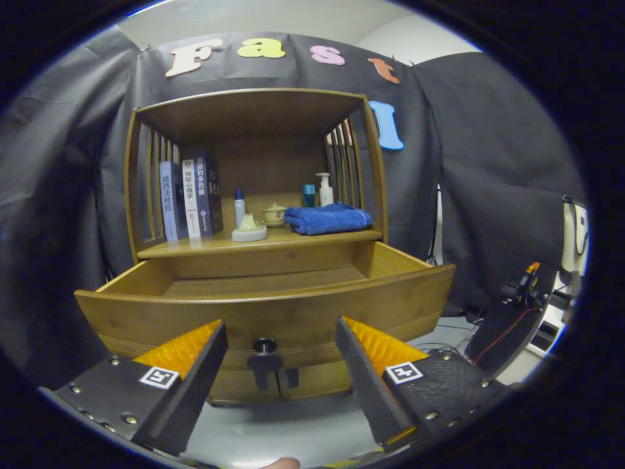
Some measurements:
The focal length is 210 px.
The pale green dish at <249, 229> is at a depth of 17.0 in.
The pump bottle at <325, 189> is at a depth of 27.1 in.
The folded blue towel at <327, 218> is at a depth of 18.2 in.
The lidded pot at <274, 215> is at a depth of 24.3 in.
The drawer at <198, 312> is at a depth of 6.8 in.
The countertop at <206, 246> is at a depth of 15.7 in.
